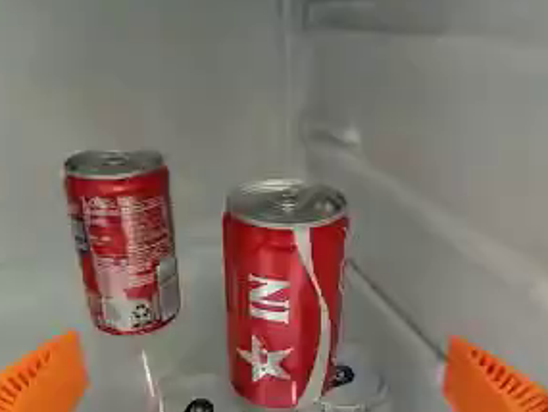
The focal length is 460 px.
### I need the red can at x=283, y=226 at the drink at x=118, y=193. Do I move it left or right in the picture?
left

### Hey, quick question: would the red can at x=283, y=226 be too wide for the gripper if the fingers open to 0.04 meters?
Yes

